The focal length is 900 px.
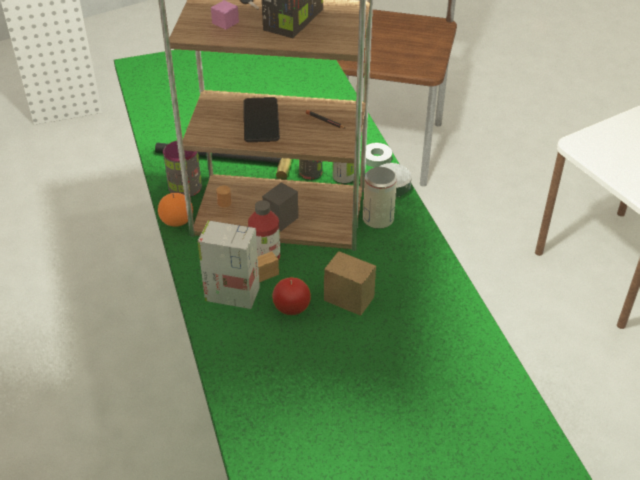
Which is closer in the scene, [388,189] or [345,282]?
[345,282]

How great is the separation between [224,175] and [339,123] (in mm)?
366

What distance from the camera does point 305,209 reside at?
76.09 inches

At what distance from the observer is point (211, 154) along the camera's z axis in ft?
6.769

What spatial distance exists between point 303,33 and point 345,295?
49.3 cm

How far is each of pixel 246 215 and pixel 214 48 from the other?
44.9 centimetres

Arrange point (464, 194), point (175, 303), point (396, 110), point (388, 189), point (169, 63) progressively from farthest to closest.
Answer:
point (396, 110), point (464, 194), point (175, 303), point (388, 189), point (169, 63)

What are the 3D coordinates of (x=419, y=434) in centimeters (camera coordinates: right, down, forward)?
(17.0, 33.2, 152.9)

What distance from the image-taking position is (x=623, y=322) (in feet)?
9.033

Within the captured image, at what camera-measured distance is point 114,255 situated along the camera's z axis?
3011 millimetres

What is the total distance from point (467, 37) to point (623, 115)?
1.361 meters

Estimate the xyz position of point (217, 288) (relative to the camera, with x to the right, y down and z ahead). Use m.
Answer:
(-0.197, 0.093, 1.720)

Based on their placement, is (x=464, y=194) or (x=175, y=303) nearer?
(x=175, y=303)

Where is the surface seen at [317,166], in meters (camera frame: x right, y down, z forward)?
(-0.006, -0.164, 2.001)

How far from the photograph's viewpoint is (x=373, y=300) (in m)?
1.756

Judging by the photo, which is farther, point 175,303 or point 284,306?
point 175,303

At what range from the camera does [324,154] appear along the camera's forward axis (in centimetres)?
170.8

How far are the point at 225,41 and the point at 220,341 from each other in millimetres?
549

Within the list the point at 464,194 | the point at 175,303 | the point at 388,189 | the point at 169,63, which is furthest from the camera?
the point at 464,194

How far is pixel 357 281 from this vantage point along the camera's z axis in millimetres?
1671

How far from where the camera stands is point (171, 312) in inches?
111.17

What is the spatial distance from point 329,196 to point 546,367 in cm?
106.8

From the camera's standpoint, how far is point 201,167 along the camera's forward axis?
2058mm
